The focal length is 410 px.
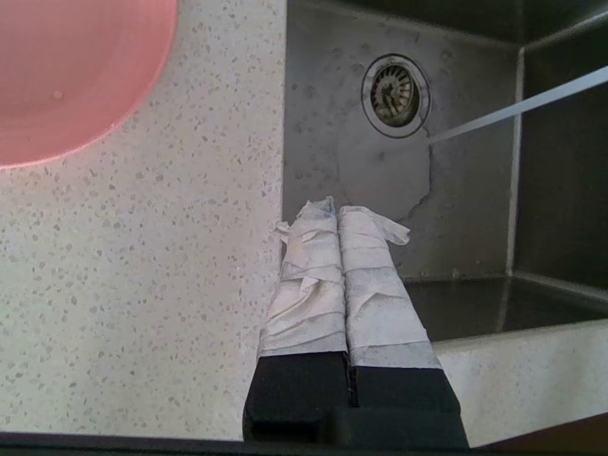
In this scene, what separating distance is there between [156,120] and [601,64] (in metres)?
0.616

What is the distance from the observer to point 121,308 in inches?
10.01

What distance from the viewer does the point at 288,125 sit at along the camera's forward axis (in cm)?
53.1

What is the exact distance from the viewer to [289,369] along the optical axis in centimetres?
7.6

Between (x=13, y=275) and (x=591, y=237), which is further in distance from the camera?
(x=591, y=237)

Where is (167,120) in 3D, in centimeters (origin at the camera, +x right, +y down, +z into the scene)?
(-8.7, -6.9, 26.1)

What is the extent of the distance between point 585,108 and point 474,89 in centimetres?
15.3

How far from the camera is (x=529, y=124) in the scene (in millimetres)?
669

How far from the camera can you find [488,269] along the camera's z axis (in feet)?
2.219

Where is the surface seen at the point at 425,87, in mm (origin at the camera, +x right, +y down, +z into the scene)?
(183, -211, 621)

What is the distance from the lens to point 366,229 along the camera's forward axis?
0.106 m

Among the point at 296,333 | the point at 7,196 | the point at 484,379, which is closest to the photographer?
the point at 296,333

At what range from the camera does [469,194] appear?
0.659 meters

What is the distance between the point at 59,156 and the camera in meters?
0.210

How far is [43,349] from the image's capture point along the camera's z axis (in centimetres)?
23.7

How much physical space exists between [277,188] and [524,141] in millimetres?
547

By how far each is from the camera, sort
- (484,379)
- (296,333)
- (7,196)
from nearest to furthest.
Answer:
1. (296,333)
2. (7,196)
3. (484,379)

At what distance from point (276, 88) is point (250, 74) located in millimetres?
21

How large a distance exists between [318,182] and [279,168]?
262mm

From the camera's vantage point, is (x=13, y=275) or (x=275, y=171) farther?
(x=275, y=171)

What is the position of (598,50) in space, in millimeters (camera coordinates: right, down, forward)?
(410, -247, 582)

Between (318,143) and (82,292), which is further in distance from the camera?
(318,143)

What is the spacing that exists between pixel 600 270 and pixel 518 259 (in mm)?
122
